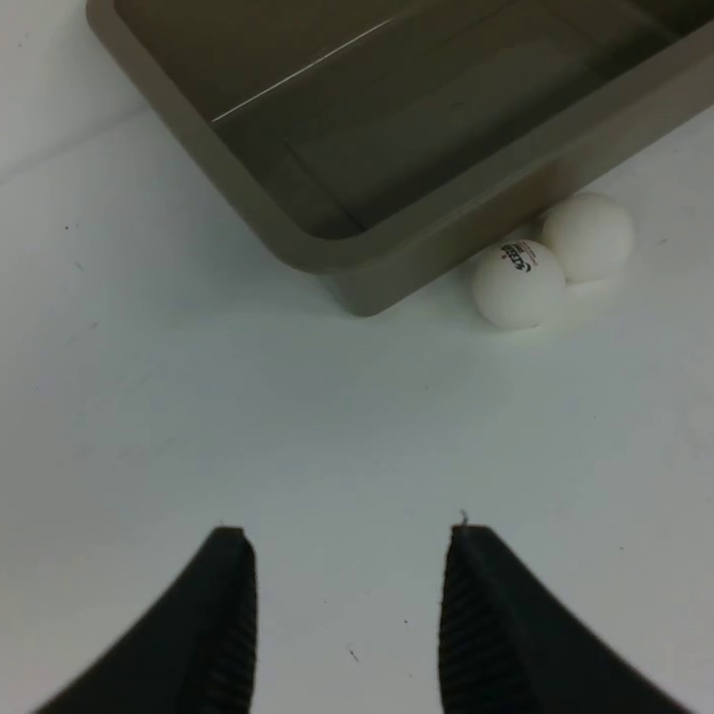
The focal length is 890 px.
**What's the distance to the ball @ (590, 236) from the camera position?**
395 mm

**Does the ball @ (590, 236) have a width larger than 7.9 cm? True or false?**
False

